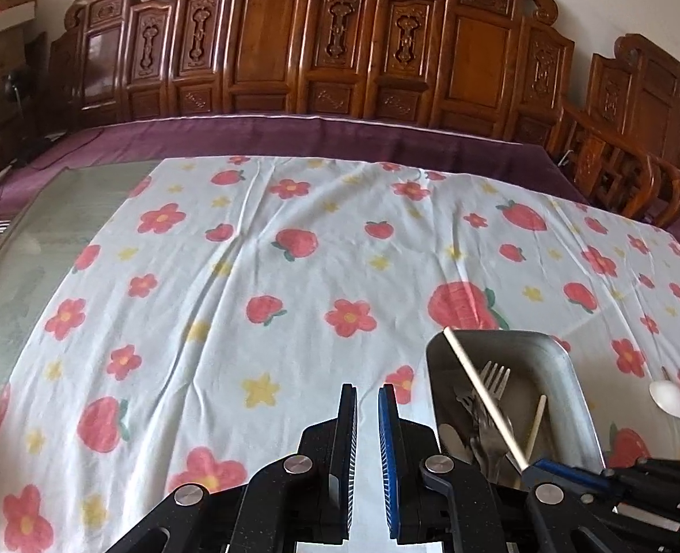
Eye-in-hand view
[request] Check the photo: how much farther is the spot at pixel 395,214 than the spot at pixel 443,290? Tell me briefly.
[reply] Roughly 9.7 cm farther from the camera.
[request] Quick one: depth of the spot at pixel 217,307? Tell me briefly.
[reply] Somewhere near 31.8 cm.
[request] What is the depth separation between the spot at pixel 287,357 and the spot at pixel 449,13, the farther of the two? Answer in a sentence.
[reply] It's 60.5 cm deeper.
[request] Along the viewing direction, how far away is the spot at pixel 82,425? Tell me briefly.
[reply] About 21.6 cm from the camera.
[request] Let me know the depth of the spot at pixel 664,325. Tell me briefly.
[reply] 33.5 cm.
